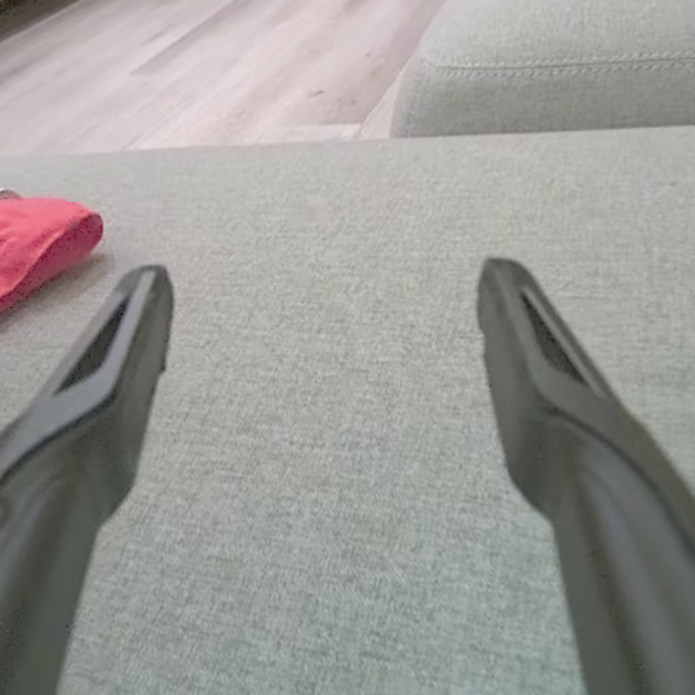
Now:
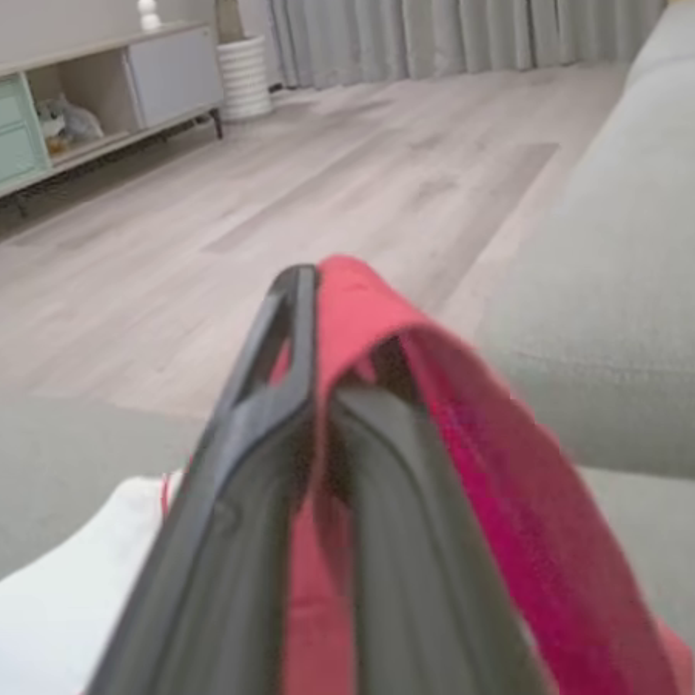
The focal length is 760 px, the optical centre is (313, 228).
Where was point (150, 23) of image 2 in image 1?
out of view
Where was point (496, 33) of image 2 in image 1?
out of view
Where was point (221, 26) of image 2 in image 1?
out of view
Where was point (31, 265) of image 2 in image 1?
out of view
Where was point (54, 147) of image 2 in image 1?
out of view
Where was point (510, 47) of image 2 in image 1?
out of view
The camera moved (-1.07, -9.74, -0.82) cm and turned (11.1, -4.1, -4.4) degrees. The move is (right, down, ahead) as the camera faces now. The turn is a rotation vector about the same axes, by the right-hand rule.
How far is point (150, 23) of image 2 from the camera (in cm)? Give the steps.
Match in image 1: out of view, so can't triangulate
Estimated depth ≈ 311.5 cm
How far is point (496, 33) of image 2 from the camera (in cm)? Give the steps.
Match in image 1: out of view, so can't triangulate
Estimated depth ≈ 363.3 cm
